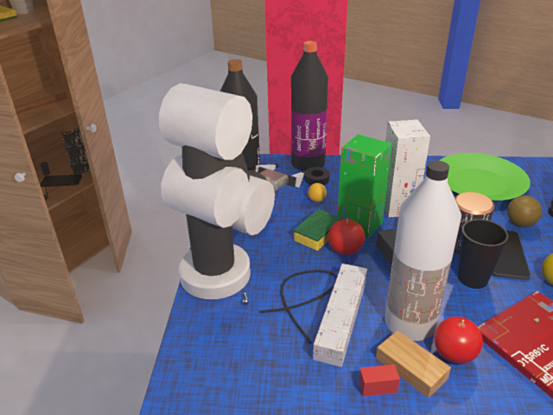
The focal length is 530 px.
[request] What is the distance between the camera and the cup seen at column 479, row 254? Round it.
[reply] 92 centimeters
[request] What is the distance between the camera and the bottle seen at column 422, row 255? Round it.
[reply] 77 centimeters
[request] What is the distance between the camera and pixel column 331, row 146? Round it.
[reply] 259 centimeters
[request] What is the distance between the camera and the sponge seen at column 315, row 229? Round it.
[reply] 108 centimeters
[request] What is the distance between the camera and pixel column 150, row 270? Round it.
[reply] 215 centimeters
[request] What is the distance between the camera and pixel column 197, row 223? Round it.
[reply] 90 centimeters
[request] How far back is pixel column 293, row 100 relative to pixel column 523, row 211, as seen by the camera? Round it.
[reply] 16 centimeters
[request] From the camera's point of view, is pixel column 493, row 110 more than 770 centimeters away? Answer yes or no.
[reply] no
